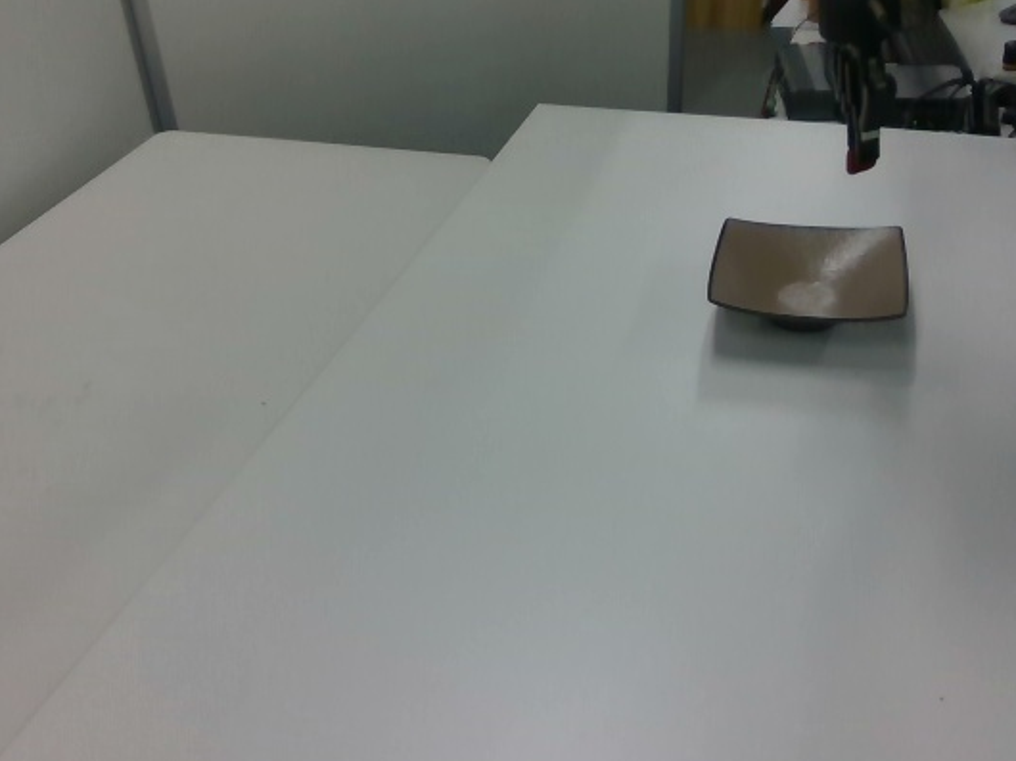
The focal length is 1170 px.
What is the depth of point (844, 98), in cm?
117.8
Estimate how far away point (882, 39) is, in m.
1.09
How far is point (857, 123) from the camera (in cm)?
114.8
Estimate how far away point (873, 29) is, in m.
1.08
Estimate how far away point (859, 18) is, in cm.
107.7
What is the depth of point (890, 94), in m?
1.09
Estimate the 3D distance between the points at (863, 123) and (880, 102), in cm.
2.9
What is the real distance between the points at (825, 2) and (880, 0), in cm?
4.9
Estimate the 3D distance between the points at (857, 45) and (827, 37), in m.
0.03
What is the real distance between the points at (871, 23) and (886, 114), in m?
0.09
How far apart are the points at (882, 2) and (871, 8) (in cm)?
1.1
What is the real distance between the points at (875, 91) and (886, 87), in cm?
1.1
